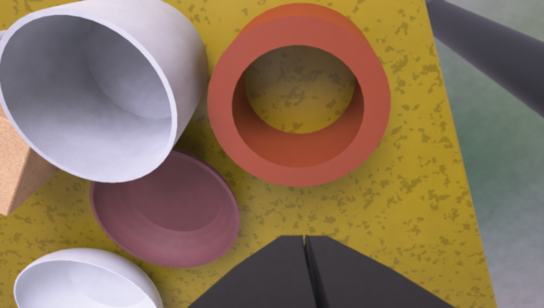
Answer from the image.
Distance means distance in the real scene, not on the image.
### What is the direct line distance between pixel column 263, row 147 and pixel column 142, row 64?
10.0 cm.

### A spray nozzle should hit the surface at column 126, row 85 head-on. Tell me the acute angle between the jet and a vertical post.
0°.

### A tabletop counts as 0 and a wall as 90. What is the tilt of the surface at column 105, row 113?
85°.

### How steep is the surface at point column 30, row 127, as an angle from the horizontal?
90°.

